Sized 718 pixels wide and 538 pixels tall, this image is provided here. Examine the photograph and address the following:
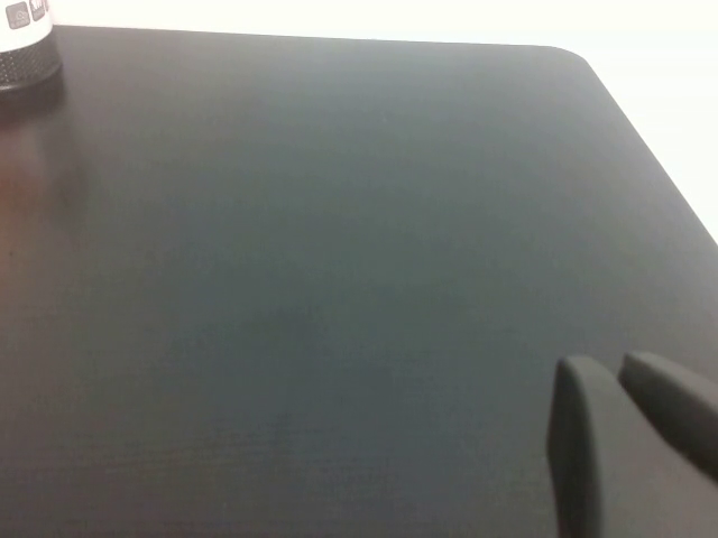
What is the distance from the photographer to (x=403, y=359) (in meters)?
0.31

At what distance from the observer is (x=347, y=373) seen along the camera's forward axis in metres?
0.30

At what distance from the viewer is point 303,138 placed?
0.45 m

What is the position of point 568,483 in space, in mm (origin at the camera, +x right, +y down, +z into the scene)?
(34, 33, 107)

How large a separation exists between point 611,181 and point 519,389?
0.675ft

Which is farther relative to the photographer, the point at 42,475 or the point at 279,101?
the point at 279,101

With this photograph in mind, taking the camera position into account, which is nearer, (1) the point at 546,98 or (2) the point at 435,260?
(2) the point at 435,260

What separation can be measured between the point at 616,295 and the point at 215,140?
10.08 inches

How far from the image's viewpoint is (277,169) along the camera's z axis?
413mm

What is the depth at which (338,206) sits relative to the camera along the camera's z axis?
0.39m

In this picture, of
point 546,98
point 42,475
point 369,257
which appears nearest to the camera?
point 42,475

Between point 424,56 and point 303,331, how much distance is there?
340 mm

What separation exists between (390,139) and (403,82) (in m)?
0.09

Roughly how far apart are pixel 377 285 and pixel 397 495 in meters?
0.12

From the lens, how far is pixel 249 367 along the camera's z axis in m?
0.29

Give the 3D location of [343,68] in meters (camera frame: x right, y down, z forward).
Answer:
(-0.004, -0.164, 0.533)

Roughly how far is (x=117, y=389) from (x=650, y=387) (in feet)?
0.74

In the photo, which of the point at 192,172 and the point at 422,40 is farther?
the point at 422,40

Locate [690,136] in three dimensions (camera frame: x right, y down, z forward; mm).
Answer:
(323, -133, 646)

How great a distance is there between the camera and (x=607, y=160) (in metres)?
0.46

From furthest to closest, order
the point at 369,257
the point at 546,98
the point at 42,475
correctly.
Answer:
the point at 546,98 > the point at 369,257 > the point at 42,475

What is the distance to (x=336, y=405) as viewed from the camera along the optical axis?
0.928ft

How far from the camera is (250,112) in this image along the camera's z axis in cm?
46.3
